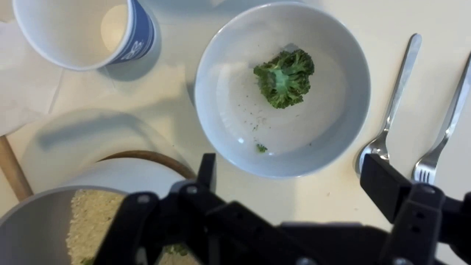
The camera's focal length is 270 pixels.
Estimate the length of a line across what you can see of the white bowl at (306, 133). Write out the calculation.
Actual span ≈ 18.0 cm
Edges: (195, 89), (369, 89)
Apparent span = 369 − 195 = 174 px
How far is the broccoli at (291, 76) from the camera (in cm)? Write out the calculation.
Actual span ≈ 6.6 cm
Edges: (260, 88), (314, 68)
Apparent span = √((314 − 260)² + (88 − 68)²) = 58 px
Depth = focal length × actual span / apparent span = 270 × 6.6 / 58 = 30.7 cm
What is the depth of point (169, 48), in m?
0.310
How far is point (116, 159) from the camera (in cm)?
29.3
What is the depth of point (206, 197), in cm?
11.0
